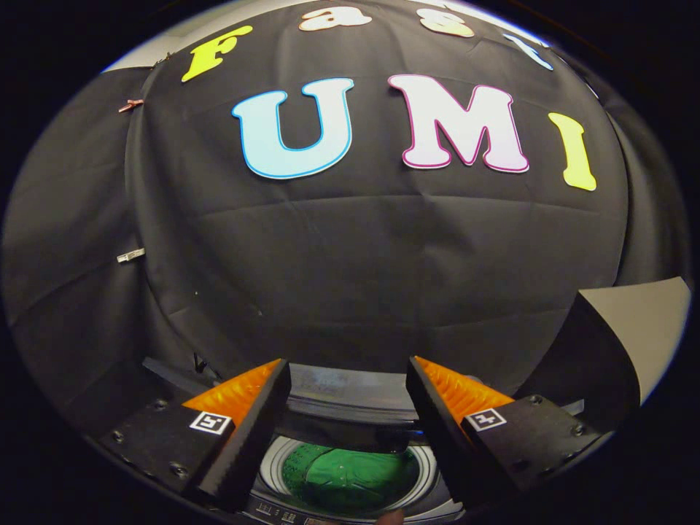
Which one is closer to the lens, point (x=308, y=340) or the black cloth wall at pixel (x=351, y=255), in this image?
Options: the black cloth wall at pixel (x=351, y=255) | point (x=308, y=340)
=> the black cloth wall at pixel (x=351, y=255)
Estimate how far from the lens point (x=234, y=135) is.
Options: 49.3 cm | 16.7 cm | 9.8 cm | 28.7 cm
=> 49.3 cm
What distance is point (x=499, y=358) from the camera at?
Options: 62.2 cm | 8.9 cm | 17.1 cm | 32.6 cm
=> 62.2 cm
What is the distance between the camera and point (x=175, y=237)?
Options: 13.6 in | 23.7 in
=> 23.7 in
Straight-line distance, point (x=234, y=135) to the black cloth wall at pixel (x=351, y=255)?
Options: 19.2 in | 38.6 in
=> 19.2 in
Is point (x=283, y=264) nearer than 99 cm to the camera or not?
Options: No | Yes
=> Yes
